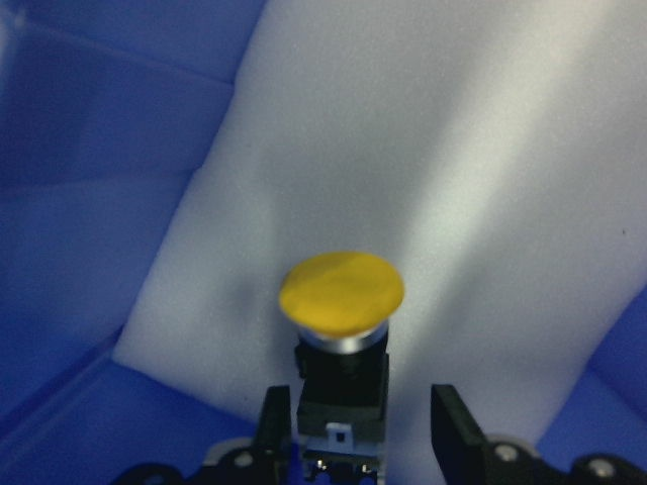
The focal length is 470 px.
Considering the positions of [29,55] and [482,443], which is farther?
[482,443]

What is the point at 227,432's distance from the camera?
194mm

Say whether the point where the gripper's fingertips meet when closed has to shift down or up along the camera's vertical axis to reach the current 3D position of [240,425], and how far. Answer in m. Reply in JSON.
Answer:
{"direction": "down", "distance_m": 0.020}

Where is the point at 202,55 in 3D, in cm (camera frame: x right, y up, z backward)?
(-3.6, 5.6, -13.9)

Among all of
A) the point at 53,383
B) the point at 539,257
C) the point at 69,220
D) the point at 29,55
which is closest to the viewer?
the point at 29,55

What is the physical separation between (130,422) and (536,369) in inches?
6.30

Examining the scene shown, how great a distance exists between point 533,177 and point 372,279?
0.07m

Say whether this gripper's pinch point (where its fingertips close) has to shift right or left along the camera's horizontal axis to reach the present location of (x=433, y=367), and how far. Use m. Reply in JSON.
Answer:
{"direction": "right", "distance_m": 0.033}

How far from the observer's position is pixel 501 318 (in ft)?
0.61

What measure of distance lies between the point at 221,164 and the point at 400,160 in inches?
2.70

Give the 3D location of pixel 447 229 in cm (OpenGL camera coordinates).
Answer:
(4.7, 0.5, -18.0)

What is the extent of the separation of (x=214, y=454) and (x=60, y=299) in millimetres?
62

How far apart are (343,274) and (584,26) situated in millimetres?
120

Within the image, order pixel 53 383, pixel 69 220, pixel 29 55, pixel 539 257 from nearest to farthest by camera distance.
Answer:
pixel 29 55
pixel 69 220
pixel 53 383
pixel 539 257

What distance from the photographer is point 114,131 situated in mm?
111

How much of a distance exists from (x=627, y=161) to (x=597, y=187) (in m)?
0.01

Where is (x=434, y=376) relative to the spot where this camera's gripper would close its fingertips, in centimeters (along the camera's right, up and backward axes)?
(3.3, 0.3, -3.4)

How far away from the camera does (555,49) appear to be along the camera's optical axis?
163 millimetres

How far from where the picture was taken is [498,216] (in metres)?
0.18

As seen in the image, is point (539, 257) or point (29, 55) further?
point (539, 257)

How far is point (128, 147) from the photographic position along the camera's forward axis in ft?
0.40

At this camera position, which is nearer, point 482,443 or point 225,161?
point 482,443

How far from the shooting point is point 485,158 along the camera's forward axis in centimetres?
17.3

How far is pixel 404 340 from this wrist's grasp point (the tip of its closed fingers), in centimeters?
4.2

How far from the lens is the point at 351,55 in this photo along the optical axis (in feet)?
0.56

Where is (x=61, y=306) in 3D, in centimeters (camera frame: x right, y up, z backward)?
(-7.6, -1.8, -13.5)

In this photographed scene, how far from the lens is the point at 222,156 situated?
0.594ft
